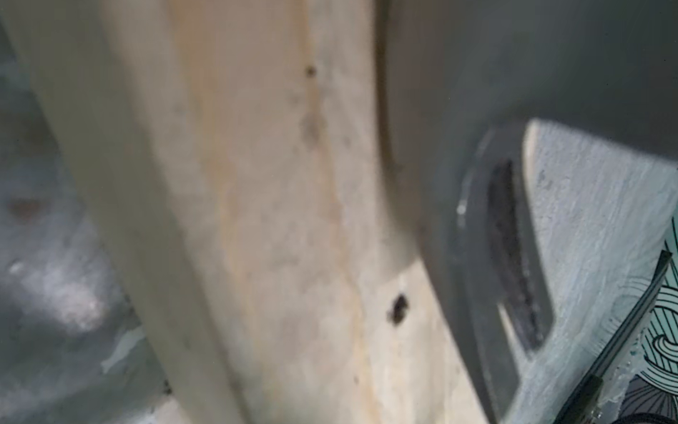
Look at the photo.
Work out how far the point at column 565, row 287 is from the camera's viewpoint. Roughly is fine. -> 0.31 m
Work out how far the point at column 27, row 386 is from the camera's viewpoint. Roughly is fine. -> 0.08 m
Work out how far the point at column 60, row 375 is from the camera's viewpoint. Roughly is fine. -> 0.08 m
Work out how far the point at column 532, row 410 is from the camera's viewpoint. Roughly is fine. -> 0.34 m
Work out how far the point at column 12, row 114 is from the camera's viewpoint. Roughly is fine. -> 0.07 m
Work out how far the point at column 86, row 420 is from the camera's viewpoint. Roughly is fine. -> 0.09 m
